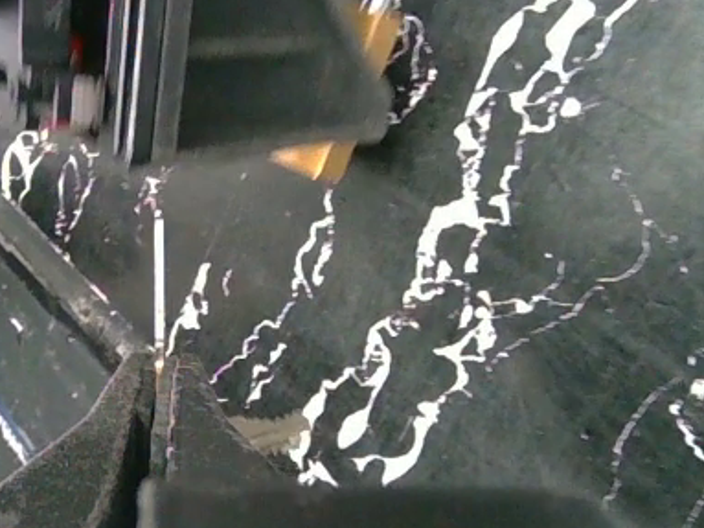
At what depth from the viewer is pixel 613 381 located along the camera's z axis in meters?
0.21

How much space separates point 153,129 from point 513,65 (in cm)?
11.0

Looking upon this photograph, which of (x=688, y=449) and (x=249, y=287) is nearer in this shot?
(x=688, y=449)

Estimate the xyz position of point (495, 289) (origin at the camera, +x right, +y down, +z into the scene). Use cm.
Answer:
(3.7, 0.7, 22.4)

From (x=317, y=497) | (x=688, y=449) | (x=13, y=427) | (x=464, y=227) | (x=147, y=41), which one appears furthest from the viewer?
(x=13, y=427)

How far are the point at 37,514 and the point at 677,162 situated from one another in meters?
0.17

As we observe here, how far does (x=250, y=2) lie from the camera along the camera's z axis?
17.1cm

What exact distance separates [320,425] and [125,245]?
11.4 cm

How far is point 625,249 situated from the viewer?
0.21m

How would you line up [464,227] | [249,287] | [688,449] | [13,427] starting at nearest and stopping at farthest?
[688,449], [464,227], [249,287], [13,427]

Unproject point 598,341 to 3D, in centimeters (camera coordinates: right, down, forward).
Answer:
(5.9, 1.9, 20.9)

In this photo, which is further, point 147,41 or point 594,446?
point 594,446

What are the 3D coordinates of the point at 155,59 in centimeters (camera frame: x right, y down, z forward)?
(-3.7, -3.8, 14.6)

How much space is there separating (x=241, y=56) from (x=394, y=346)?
0.10 metres

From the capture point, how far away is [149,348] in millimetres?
303

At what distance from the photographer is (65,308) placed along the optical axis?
13.41 inches

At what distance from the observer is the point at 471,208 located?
0.749 ft

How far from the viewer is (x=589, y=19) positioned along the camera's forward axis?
211 mm

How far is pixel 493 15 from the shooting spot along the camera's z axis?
22.4 centimetres

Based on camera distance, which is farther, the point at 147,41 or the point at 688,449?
the point at 688,449

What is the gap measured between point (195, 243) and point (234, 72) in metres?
0.12

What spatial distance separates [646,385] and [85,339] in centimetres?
22.5

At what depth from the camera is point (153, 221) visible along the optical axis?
302 mm
